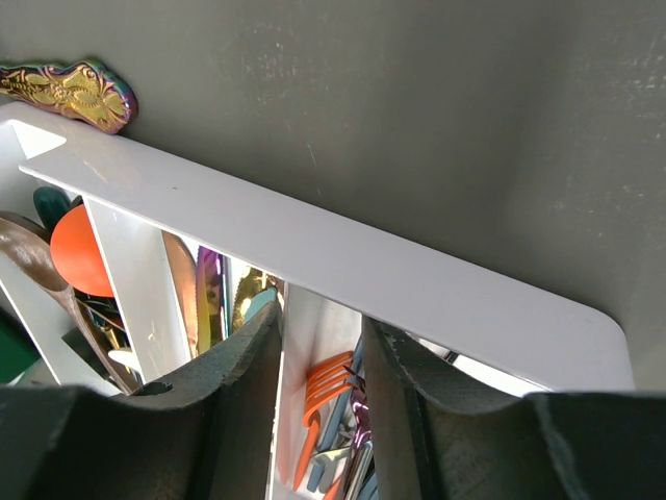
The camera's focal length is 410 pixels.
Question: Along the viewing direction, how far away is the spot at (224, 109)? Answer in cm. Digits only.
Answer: 13.6

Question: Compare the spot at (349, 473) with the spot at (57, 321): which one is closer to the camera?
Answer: spot at (349, 473)

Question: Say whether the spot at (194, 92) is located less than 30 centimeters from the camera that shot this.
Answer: yes

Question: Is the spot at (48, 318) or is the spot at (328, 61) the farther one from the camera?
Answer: spot at (48, 318)

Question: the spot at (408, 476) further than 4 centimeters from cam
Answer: yes

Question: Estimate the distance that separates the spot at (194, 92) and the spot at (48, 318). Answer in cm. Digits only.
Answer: 18.4

